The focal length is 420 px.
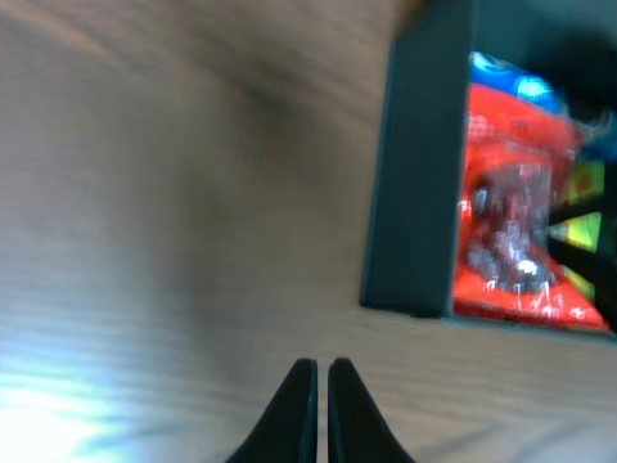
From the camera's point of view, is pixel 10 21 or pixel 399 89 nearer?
pixel 10 21

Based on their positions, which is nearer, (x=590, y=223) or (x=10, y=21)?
(x=10, y=21)

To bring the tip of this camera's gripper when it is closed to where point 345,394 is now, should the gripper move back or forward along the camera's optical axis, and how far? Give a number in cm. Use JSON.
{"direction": "back", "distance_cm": 2.2}

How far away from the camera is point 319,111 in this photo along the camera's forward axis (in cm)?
25.8

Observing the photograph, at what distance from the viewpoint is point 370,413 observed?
67mm

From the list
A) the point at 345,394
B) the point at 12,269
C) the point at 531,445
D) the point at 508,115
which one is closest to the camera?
the point at 345,394

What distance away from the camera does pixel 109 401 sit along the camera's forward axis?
0.656 ft

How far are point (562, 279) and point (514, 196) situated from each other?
2.07 inches

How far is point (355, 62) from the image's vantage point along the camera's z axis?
10.70 inches

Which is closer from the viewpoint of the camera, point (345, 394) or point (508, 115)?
point (345, 394)

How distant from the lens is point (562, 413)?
315 mm

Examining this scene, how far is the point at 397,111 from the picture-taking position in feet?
0.86

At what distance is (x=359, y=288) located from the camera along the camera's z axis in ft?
0.84

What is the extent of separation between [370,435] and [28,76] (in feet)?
0.73

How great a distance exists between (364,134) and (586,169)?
17.5 centimetres

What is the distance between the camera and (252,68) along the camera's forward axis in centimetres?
24.4

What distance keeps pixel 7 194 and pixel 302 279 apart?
15.0 centimetres

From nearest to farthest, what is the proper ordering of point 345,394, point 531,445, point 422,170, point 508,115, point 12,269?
point 345,394
point 12,269
point 422,170
point 508,115
point 531,445

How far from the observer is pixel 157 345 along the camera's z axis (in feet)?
0.69

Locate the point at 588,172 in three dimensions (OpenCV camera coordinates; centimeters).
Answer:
(20.9, -4.4, 30.3)

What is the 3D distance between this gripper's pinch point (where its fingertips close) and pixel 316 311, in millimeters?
151

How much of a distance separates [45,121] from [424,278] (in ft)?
0.65

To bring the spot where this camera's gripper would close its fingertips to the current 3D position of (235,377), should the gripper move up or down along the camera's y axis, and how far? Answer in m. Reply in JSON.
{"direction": "down", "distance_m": 0.044}

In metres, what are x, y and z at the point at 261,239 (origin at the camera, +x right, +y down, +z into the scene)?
(-0.026, 0.005, 0.237)

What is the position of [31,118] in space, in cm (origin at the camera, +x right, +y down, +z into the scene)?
(-13.0, -5.3, 19.9)

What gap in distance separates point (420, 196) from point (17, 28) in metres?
0.21

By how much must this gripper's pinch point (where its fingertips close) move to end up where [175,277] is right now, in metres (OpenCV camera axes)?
(-0.070, -0.010, 0.122)
